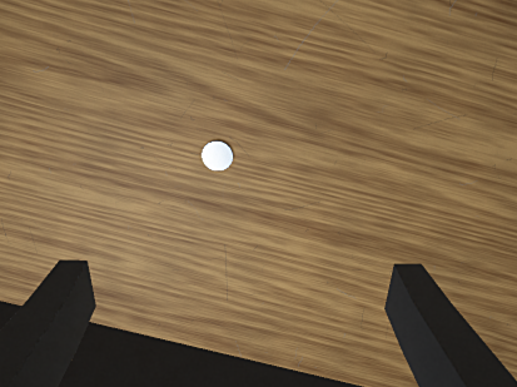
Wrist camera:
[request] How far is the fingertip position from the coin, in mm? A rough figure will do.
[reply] 188 mm
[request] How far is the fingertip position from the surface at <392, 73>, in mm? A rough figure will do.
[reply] 209 mm
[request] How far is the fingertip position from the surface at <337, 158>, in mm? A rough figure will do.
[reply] 195 mm
